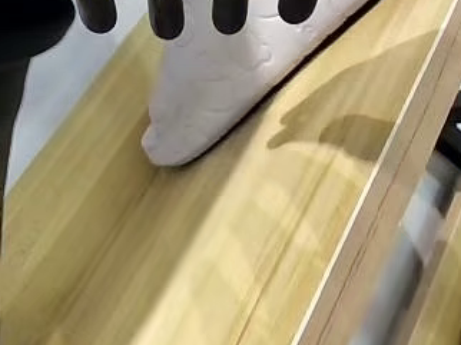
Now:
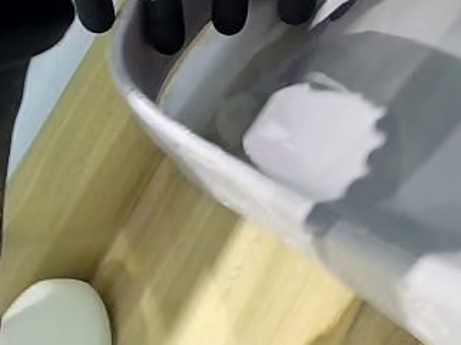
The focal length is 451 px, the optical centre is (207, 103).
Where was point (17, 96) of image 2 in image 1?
on the gripper
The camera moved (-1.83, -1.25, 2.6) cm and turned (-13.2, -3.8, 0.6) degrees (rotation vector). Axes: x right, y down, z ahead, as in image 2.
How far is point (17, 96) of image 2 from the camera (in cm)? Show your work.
In image 1: it moves with the camera, so can't triangulate
Estimated depth ≈ 6.6 cm
